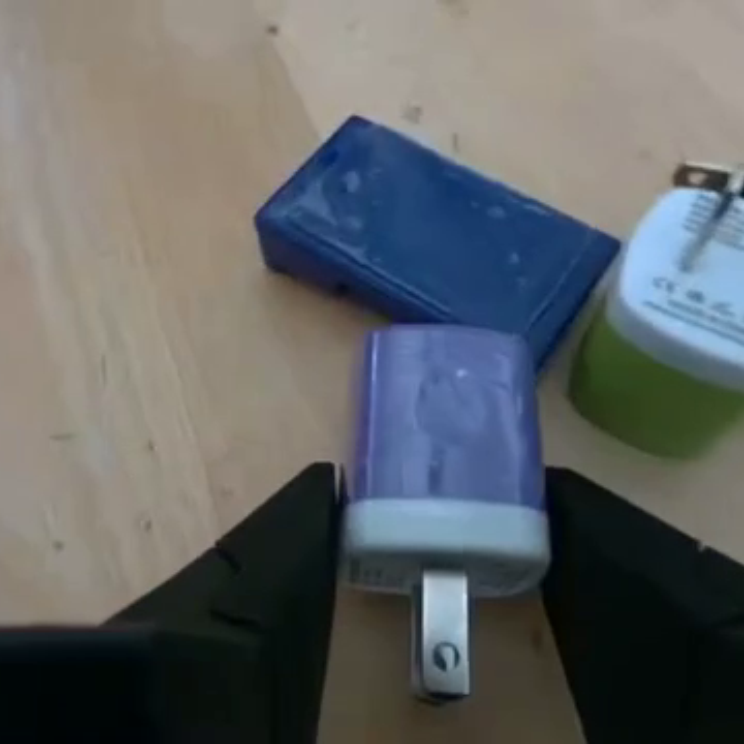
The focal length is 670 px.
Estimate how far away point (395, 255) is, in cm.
11.7
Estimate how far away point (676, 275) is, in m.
0.090
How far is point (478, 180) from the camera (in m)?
0.125
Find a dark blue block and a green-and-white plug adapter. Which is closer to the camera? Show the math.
Dark blue block: at (389, 226), depth ≈ 12.0 cm
Green-and-white plug adapter: at (709, 329), depth ≈ 8.8 cm
Depths: 8.8 < 12.0
Answer: green-and-white plug adapter
